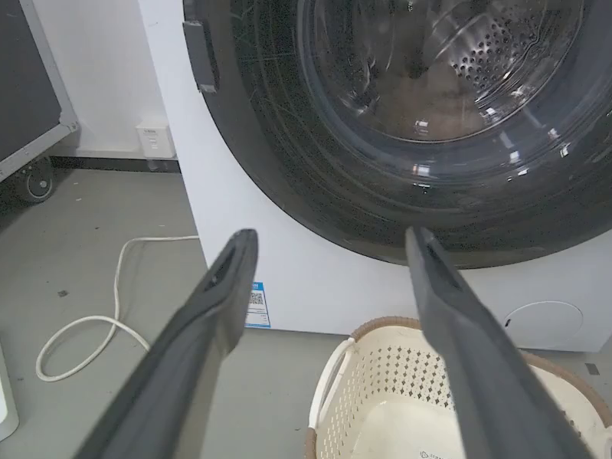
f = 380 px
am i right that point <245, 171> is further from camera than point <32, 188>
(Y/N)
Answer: N
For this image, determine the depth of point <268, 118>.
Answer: 0.383 meters
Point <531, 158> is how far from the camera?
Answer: 0.377 meters
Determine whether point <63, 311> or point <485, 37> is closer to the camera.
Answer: point <485, 37>
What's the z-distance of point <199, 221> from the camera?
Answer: 0.517 meters
